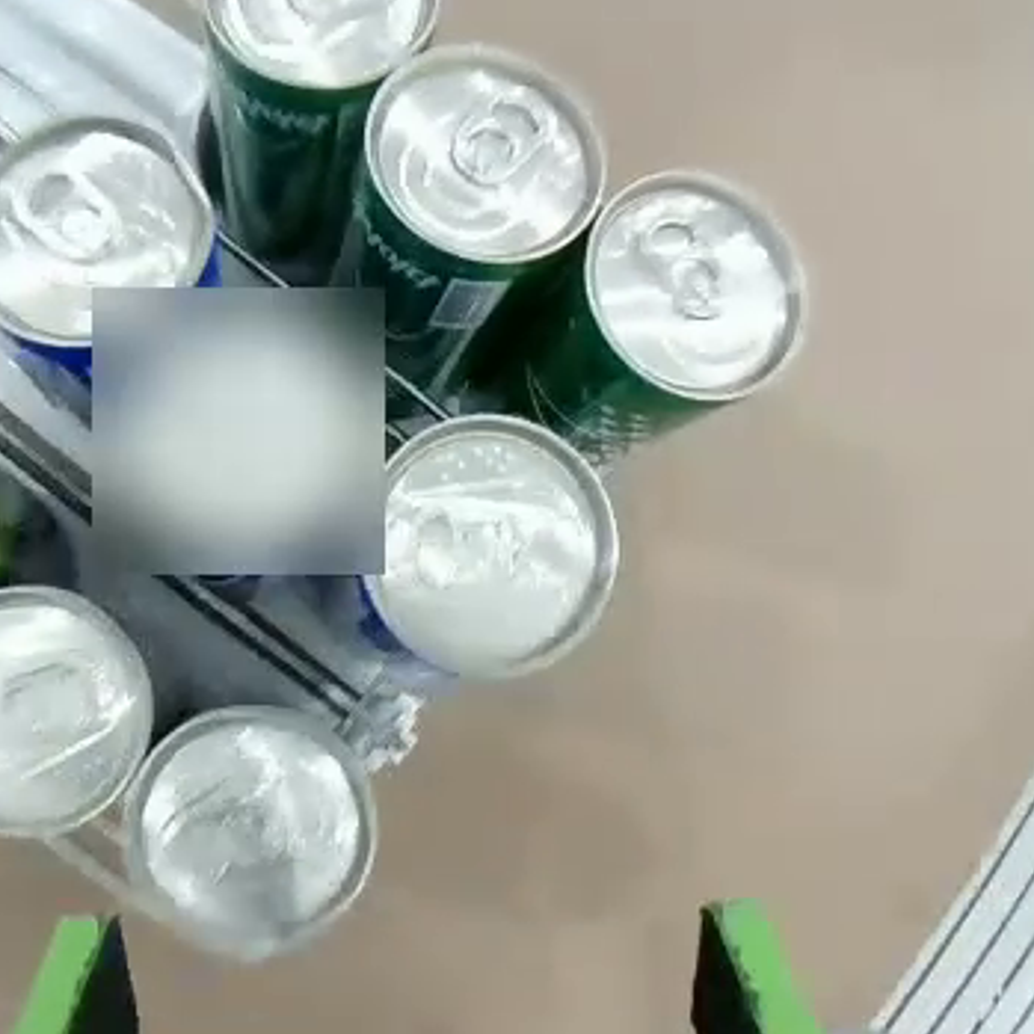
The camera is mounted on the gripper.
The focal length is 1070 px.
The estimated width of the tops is 4.7 centimetres.
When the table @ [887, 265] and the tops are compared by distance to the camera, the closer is the tops.
